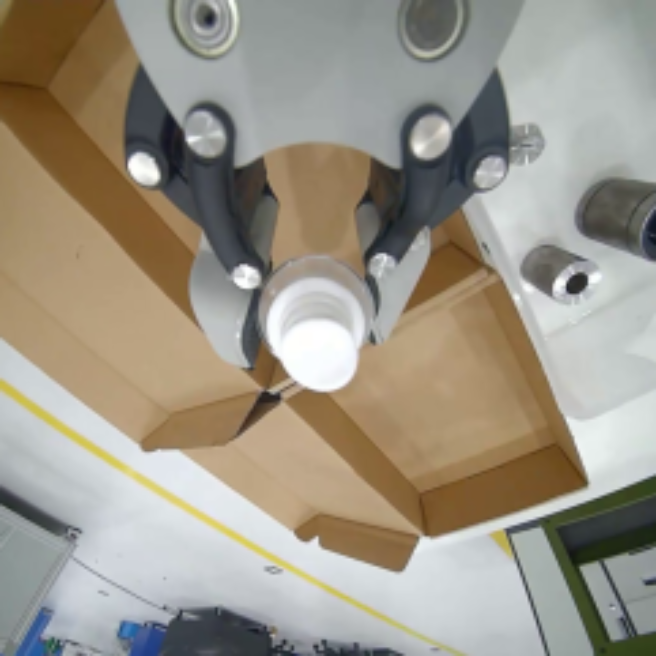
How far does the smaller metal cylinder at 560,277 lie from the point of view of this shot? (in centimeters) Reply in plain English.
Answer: About 23.3 centimetres from the camera.
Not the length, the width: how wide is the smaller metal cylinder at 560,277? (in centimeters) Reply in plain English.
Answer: About 3.9 centimetres.
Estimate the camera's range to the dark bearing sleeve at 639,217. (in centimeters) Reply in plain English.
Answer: The depth is 19.4 centimetres.
